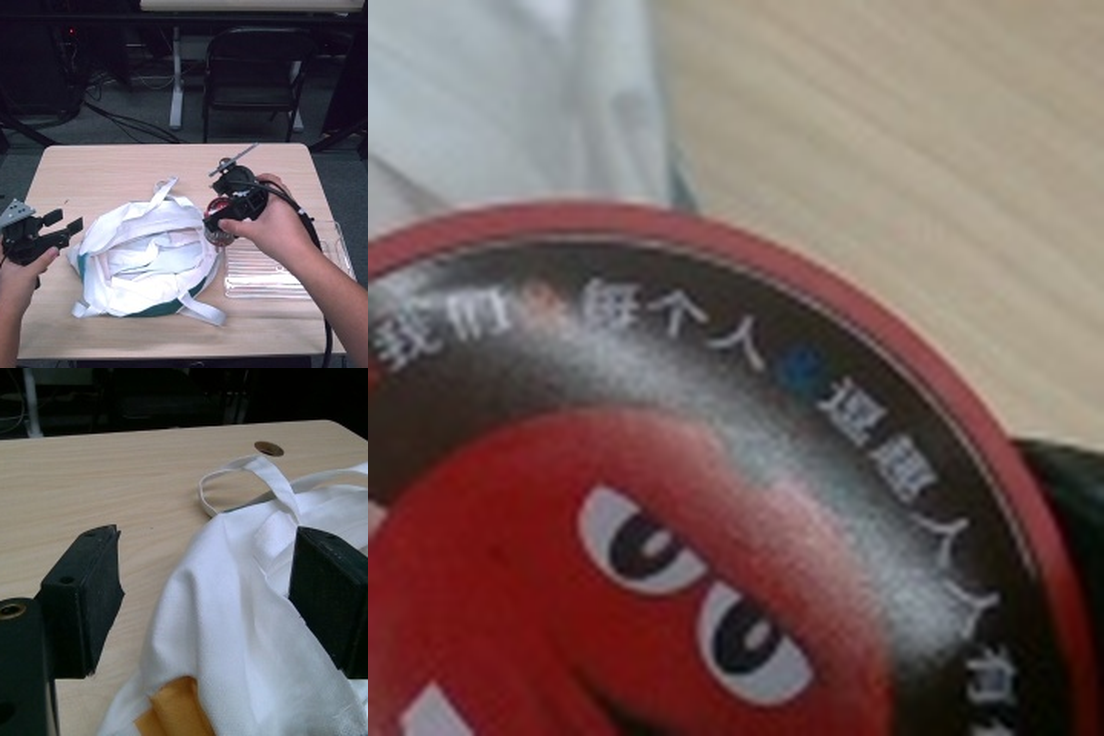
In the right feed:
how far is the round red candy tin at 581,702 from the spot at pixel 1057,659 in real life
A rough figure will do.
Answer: Approx. 3 cm
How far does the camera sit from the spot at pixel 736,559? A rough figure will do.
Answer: Approx. 8 cm
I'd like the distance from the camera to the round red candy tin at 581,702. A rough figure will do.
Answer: Approx. 8 cm
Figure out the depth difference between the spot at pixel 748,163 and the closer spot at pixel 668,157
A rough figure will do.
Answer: Approx. 9 cm
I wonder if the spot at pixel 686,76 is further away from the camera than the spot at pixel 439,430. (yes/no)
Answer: Yes
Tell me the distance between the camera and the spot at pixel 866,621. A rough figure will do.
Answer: Approx. 8 cm
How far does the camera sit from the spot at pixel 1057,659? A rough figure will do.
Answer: Approx. 8 cm
